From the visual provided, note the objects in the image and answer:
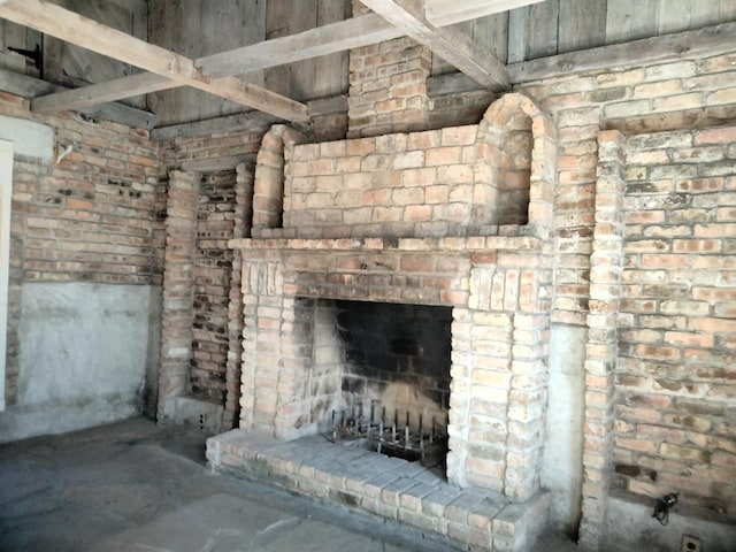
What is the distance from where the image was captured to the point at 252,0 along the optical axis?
16.1ft

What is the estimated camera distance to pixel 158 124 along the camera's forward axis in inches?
223

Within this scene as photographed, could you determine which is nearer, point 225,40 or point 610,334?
point 610,334

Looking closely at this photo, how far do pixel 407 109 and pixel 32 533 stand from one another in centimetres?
358

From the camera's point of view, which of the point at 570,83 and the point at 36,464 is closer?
the point at 570,83

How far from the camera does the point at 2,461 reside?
170 inches

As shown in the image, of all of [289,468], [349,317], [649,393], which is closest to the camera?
[649,393]

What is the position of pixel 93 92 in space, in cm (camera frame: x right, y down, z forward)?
(-212, -142, 430)

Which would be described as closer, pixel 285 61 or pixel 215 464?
pixel 285 61

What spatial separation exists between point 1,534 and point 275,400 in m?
1.87

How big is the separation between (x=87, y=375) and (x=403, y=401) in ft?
9.89

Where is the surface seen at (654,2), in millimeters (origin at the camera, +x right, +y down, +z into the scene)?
(1644, -1565, 3184)

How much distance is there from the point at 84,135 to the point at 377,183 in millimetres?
3081

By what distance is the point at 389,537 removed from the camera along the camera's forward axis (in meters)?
3.32

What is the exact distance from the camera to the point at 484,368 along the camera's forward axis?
343 centimetres

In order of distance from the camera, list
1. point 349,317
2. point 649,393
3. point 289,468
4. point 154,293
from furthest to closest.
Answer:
1. point 154,293
2. point 349,317
3. point 289,468
4. point 649,393

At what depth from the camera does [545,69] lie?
347 cm

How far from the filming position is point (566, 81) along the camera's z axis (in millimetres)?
3443

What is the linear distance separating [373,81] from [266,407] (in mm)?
2638

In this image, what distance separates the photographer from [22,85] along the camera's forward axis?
4691mm

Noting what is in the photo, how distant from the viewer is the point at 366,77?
4.16 meters

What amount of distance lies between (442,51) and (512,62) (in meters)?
0.79

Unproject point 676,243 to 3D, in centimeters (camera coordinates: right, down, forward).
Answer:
(174, -18, 313)
